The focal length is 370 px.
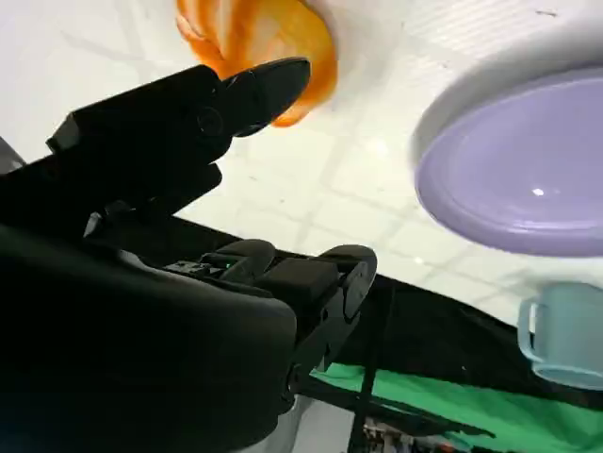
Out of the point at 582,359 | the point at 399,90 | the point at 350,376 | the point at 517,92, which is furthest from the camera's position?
the point at 350,376

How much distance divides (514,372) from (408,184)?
816 millimetres

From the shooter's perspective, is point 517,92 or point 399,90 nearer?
point 517,92

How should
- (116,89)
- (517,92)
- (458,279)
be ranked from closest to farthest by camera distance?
(517,92) → (116,89) → (458,279)

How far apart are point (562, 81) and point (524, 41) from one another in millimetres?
30

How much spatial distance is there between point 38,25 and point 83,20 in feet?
0.149

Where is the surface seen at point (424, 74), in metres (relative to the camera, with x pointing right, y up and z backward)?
(0.075, 0.095, -0.225)

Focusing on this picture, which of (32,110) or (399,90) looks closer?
(399,90)

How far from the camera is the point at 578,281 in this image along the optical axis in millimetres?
402

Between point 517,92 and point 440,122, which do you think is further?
point 440,122

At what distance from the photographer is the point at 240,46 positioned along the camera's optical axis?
202mm

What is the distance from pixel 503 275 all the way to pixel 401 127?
10.39 inches

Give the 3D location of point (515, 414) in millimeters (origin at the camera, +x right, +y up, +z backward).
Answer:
(511, -443, -873)

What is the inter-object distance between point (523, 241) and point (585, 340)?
0.151m

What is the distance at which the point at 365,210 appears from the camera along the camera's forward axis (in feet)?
1.252

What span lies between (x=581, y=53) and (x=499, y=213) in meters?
0.152

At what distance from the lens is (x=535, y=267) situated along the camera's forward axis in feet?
1.308

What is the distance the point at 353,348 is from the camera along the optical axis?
841 millimetres

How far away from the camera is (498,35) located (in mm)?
193

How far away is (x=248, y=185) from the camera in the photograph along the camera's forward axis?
39.5 cm

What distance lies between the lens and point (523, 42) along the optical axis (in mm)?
193

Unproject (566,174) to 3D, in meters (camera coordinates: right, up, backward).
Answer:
(0.192, 0.040, -0.266)

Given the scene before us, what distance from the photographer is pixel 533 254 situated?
1.064ft
